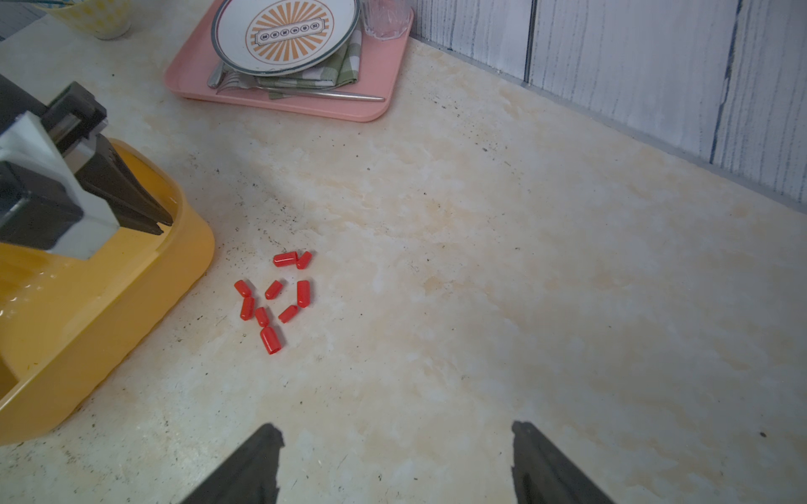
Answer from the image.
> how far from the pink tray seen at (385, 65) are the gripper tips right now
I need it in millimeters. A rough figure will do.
413 mm.
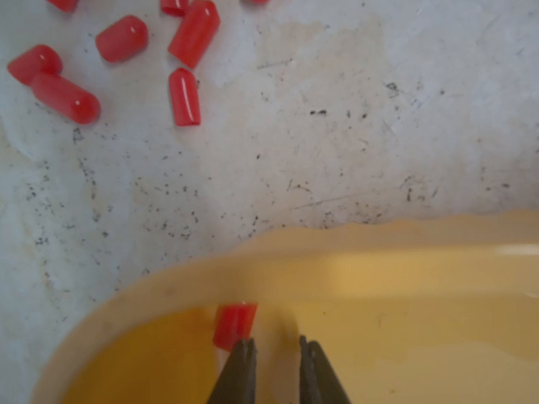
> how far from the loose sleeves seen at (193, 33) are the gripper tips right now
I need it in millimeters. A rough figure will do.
98 mm.
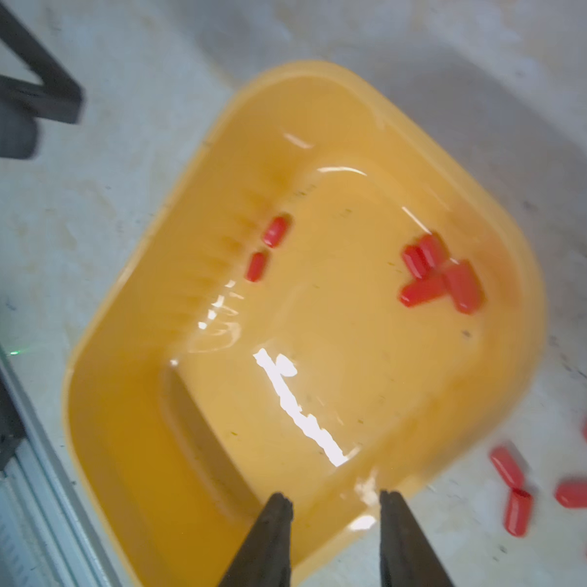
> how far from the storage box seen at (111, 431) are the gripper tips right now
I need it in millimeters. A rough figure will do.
180 mm.
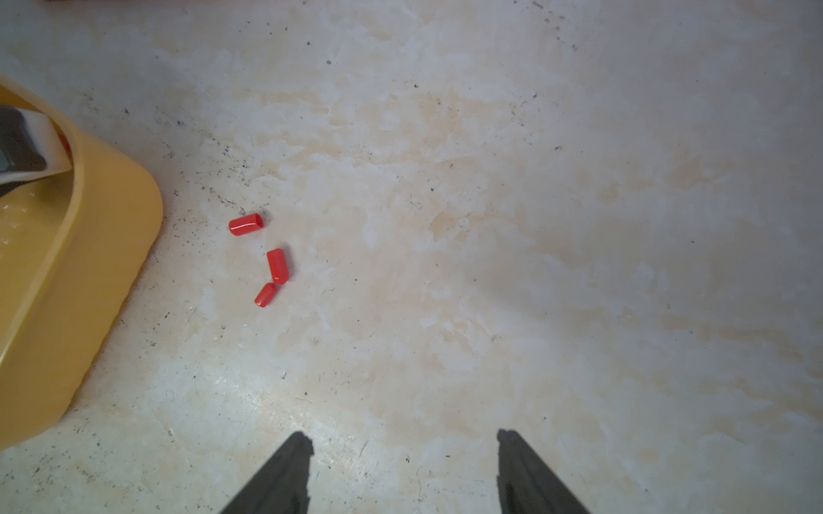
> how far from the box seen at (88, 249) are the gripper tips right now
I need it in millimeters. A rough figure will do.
220 mm.
